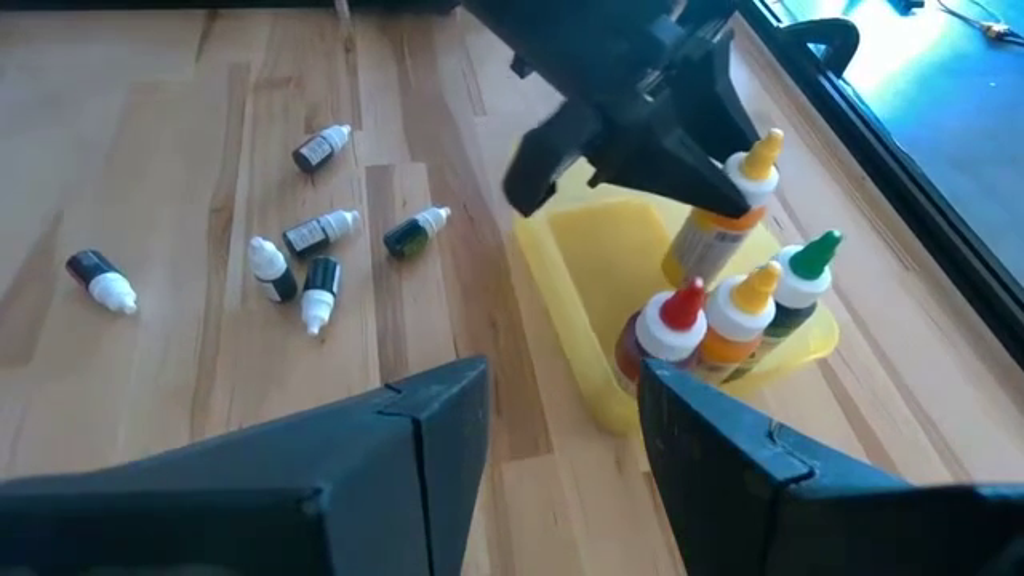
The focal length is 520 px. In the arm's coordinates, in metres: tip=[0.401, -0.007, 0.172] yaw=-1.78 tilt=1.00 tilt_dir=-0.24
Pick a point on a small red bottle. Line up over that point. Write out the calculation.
Small red bottle: pixel (666, 328)
Spot straight below the gripper: (526, 544)
Gap right in the image ≈ 0.056 m
Gap up in the image ≈ 0.069 m
Image right, in the arm's axes = (cos(yaw), sin(yaw)) = (cos(-1.78), sin(-1.78)) = (-0.208, -0.978)
Image up, in the arm's axes = (-sin(yaw), cos(yaw)) = (0.978, -0.208)
Move = gap right * image right + gap up * image up = 0.056 * (-0.208, -0.978) + 0.069 * (0.978, -0.208) = (0.056, -0.069) m
New position = tip + move = (0.401, -0.007) + (0.056, -0.069) = (0.457, -0.076) m
Length of the move = sqrt(0.056^2 + (-0.069)^2) = 0.089 m
Lined up already (within 0.02 m)? 0.089 >= 0.02, so no
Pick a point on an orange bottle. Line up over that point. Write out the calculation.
Orange bottle: pixel (741, 303)
Spot straight below the gripper: (526, 544)
Gap right in the image ≈ 0.088 m
Gap up in the image ≈ 0.078 m
Image right, in the arm's axes = (cos(yaw), sin(yaw)) = (cos(-1.78), sin(-1.78)) = (-0.208, -0.978)
Image up, in the arm's axes = (-sin(yaw), cos(yaw)) = (0.978, -0.208)
Move = gap right * image right + gap up * image up = 0.088 * (-0.208, -0.978) + 0.078 * (0.978, -0.208) = (0.058, -0.102) m
New position = tip + move = (0.401, -0.007) + (0.058, -0.102) = (0.459, -0.109) m
Length of the move = sqrt(0.058^2 + (-0.102)^2) = 0.117 m
Lined up already (within 0.02 m)? 0.117 >= 0.02, so no
